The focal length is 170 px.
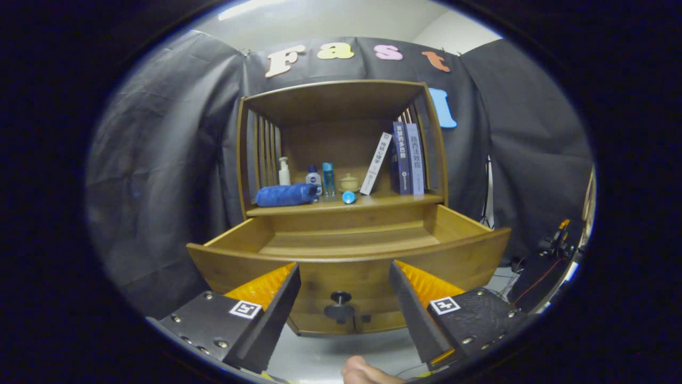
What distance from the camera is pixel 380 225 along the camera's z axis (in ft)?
1.750

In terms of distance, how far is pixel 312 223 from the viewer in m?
0.538

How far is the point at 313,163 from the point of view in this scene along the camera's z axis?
742 millimetres

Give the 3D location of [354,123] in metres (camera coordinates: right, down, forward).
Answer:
(0.038, -0.389, 0.717)

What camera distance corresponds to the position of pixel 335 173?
0.748 metres

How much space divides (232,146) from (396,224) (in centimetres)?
87.8

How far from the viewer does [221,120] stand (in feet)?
2.207

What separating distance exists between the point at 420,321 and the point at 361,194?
56.6 centimetres

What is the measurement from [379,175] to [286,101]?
495mm

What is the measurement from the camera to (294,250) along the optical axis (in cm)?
43.6

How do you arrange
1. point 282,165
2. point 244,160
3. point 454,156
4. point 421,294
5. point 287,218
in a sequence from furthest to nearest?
1. point 454,156
2. point 282,165
3. point 287,218
4. point 244,160
5. point 421,294

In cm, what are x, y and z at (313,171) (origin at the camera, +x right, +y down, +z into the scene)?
(-12.8, -12.7, 68.4)

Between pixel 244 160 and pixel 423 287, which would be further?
pixel 244 160

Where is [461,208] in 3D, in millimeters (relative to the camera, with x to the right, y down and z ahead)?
(661, 60, 836)

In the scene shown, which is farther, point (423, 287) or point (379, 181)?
point (379, 181)

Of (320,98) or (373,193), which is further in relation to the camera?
(373,193)

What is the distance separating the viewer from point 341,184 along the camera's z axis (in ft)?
2.179

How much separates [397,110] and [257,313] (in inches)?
29.43

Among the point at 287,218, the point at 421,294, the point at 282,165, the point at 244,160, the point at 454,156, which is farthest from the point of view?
the point at 454,156

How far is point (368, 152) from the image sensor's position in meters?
0.735

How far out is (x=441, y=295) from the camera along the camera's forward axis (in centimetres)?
7.9

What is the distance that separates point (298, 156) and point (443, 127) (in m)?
0.770

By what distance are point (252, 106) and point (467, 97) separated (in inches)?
43.93
